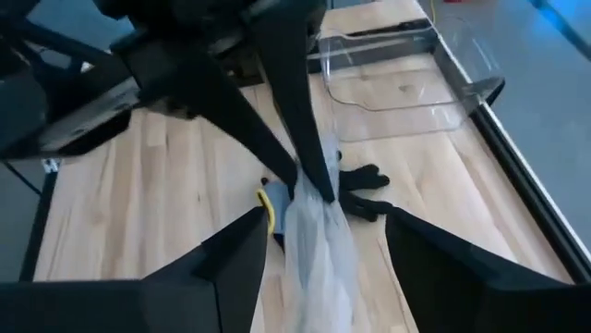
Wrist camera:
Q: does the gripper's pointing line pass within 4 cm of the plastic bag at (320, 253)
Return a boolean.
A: true
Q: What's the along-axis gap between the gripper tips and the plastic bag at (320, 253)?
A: About 0.5 cm along the axis.
